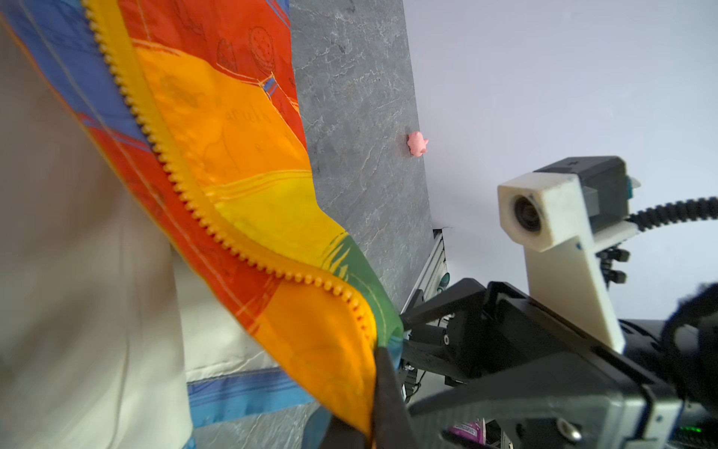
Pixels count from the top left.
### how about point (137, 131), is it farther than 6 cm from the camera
yep

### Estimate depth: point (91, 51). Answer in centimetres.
8.9

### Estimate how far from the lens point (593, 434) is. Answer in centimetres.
9.2

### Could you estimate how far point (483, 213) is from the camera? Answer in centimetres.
58.8

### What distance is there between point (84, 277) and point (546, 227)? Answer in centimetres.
18.6

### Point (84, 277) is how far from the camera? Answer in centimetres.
9.4

